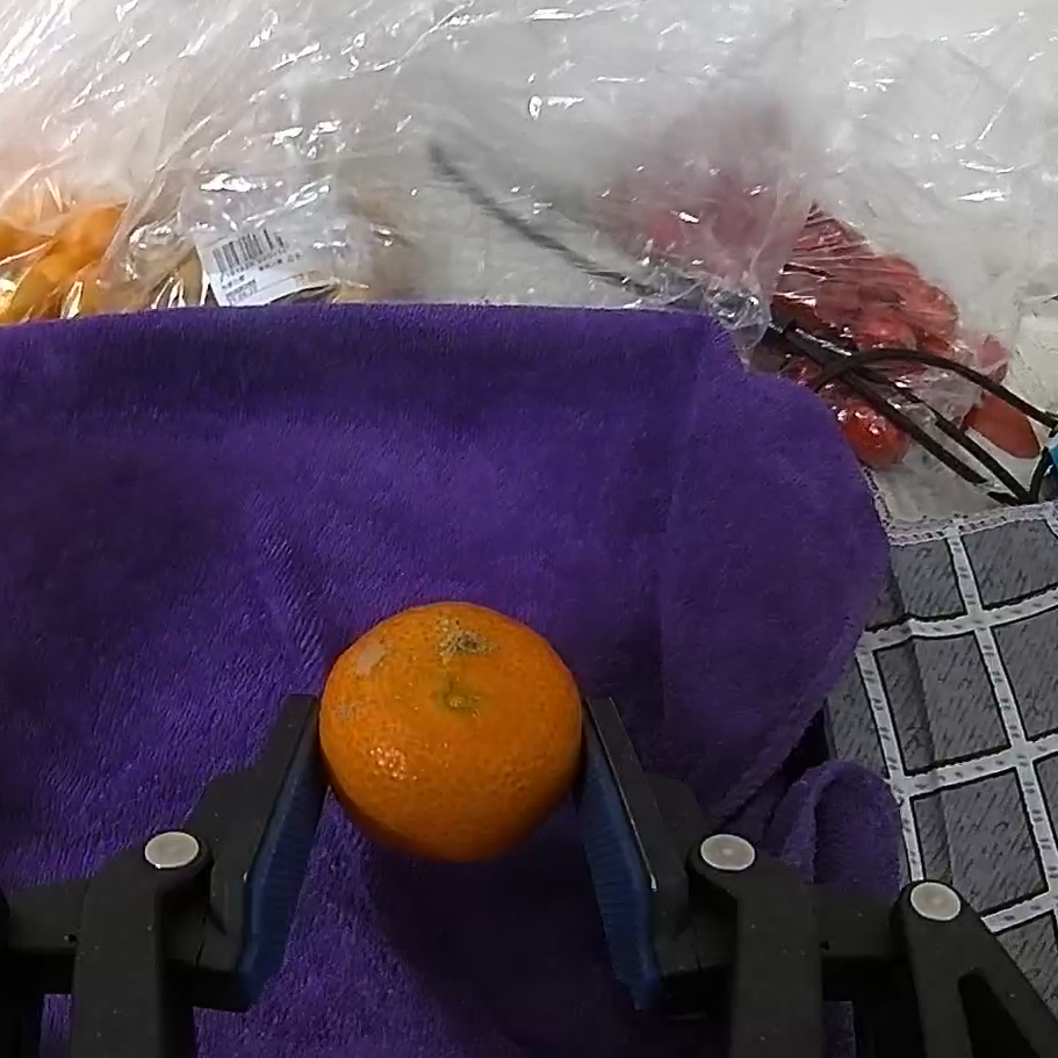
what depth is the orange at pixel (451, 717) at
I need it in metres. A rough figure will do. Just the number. 0.09
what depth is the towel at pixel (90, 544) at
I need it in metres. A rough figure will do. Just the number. 0.18
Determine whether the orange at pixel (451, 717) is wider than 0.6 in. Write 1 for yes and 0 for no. 1
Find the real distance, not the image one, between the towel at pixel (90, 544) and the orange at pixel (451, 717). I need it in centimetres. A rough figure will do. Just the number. 13
